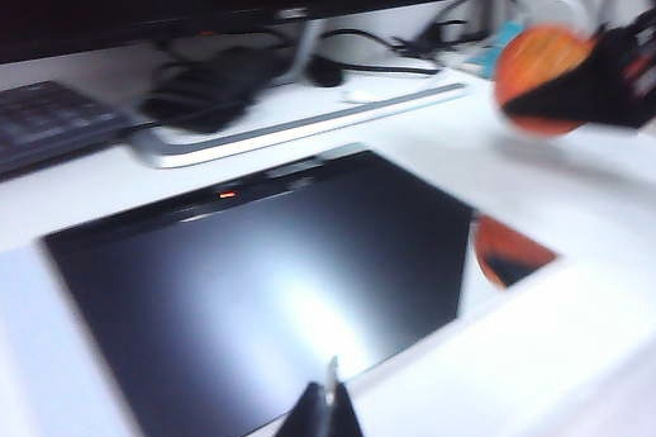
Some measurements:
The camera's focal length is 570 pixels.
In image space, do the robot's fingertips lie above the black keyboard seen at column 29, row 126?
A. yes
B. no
B
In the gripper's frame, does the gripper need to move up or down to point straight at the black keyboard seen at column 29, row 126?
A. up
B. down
B
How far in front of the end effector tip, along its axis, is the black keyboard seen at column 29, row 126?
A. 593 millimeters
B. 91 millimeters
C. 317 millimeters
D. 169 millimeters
C
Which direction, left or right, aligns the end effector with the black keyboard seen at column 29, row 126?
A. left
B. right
A
